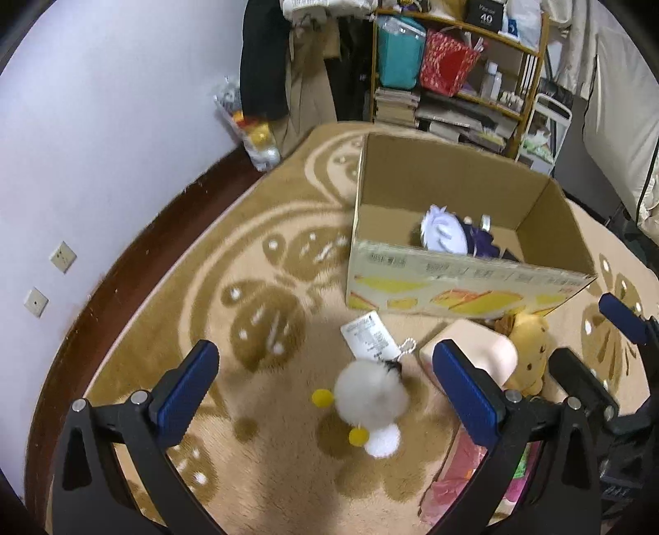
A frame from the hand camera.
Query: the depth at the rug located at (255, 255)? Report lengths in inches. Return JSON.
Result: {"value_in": 11.8}
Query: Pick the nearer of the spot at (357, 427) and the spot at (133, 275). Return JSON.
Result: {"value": "spot at (357, 427)"}
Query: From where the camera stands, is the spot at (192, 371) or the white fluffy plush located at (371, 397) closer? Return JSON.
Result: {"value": "spot at (192, 371)"}
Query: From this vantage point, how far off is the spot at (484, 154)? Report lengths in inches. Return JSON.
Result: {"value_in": 8.4}
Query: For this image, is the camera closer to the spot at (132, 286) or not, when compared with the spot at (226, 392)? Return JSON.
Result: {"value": false}
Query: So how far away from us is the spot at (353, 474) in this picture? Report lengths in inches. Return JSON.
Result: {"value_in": 6.3}
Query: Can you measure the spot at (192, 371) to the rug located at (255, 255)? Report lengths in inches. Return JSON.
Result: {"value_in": 9.0}
